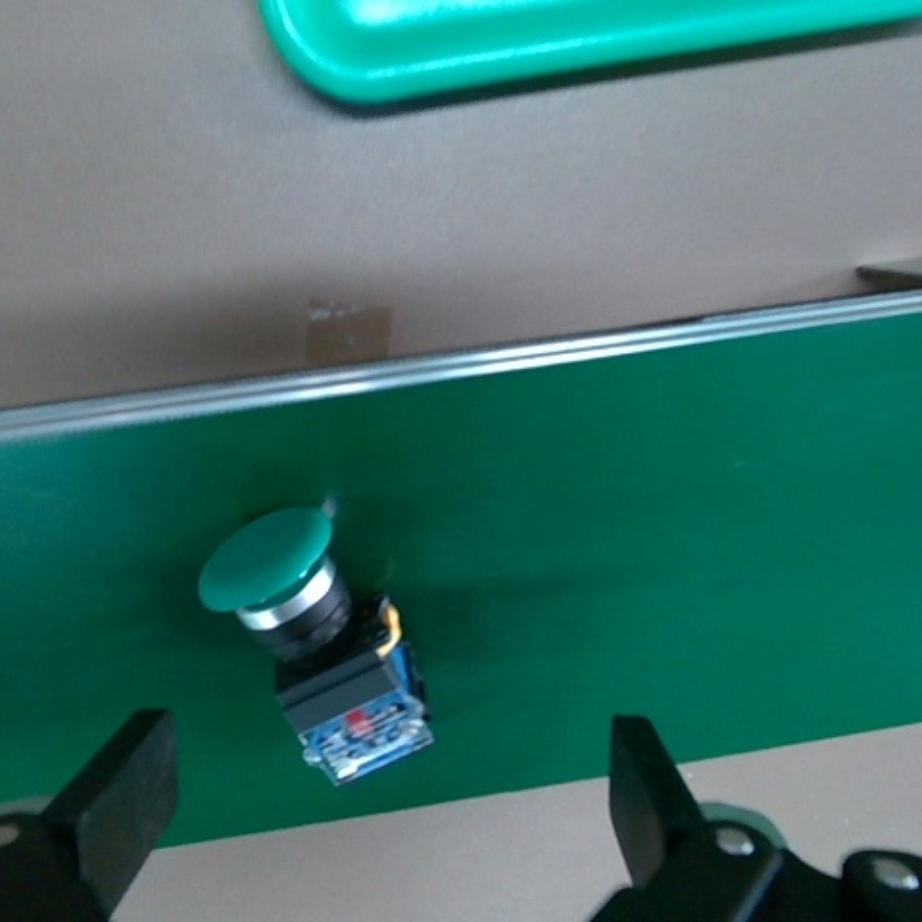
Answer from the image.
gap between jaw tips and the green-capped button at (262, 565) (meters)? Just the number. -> 0.062
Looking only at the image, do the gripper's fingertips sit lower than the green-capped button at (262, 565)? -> yes
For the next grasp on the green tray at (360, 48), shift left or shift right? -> left
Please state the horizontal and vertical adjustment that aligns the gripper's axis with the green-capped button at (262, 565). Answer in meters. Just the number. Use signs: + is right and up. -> [-0.039, 0.028]
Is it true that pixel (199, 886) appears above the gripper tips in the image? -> no
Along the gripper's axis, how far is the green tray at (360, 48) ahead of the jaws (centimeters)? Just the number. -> 7.9
